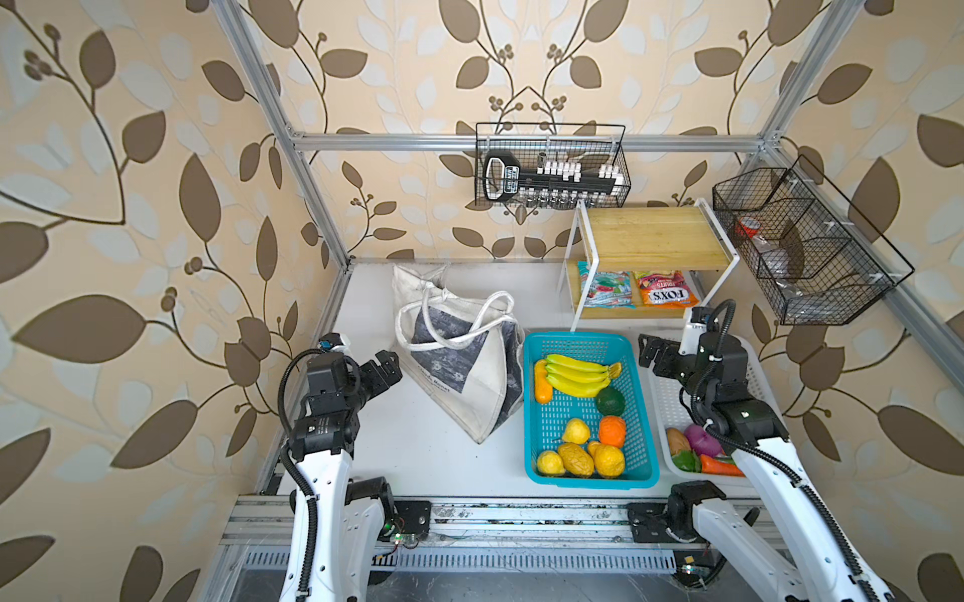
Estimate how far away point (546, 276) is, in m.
1.077
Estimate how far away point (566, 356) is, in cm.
95.5
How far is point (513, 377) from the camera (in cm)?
85.2
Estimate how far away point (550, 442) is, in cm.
86.2
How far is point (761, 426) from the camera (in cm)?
51.2
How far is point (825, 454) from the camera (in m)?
0.781
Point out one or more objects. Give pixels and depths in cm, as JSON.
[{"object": "yellow bumpy lemon", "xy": [575, 457], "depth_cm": 79.1}, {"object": "white wooden shelf rack", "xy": [618, 238], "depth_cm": 81.8}, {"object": "small yellow lemon", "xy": [549, 462], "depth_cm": 78.1}, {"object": "red green candy bag", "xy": [609, 289], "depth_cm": 90.5}, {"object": "yellow round lemon", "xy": [609, 459], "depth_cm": 77.5}, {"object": "green avocado", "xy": [610, 401], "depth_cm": 85.4}]
